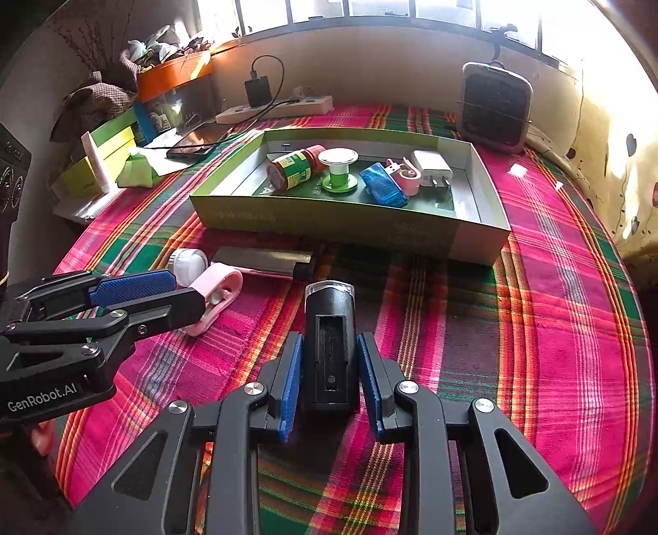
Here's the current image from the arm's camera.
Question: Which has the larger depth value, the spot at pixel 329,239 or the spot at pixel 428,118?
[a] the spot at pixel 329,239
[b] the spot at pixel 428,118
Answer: b

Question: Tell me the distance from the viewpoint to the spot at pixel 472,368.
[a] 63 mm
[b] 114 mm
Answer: b

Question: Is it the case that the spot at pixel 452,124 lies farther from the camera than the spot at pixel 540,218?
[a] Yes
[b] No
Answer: a

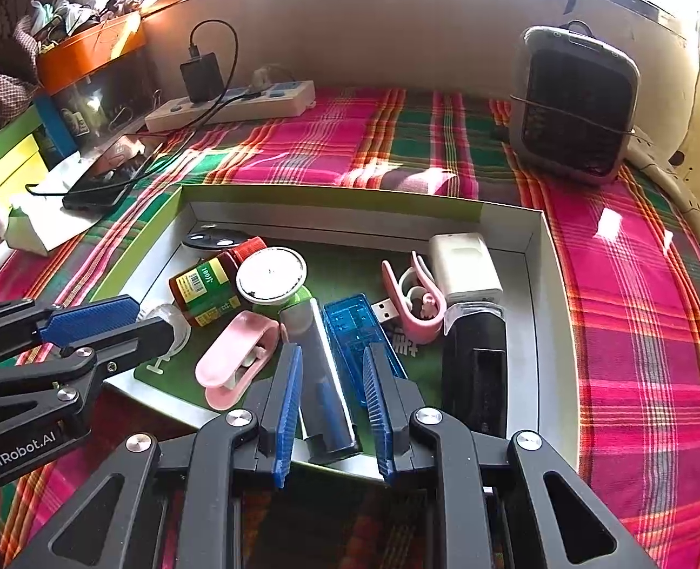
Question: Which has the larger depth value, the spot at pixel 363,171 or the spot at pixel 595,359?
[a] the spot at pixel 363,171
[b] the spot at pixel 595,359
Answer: a

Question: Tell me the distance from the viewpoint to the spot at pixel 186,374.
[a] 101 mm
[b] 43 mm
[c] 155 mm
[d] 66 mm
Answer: c

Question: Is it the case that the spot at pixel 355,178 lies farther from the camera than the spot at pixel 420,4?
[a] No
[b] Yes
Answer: a

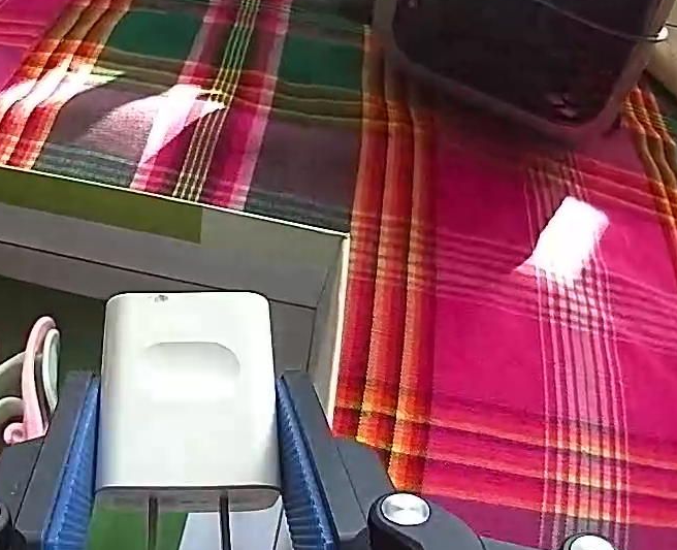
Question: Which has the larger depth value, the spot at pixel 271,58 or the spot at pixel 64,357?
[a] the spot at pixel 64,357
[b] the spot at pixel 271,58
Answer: b

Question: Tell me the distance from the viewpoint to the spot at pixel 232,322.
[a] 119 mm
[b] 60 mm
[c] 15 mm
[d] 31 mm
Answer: a

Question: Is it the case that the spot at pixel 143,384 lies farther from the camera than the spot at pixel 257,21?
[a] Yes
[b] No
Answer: b

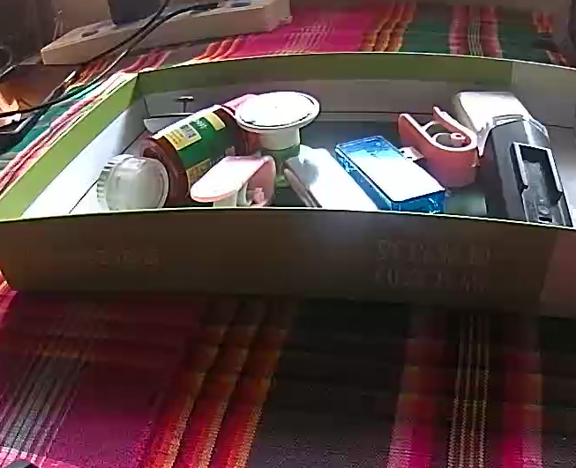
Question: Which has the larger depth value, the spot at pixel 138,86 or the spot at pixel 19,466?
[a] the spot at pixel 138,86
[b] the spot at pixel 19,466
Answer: a

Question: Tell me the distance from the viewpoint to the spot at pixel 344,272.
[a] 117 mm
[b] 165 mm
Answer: b

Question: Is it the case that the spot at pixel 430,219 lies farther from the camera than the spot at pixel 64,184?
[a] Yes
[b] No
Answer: b

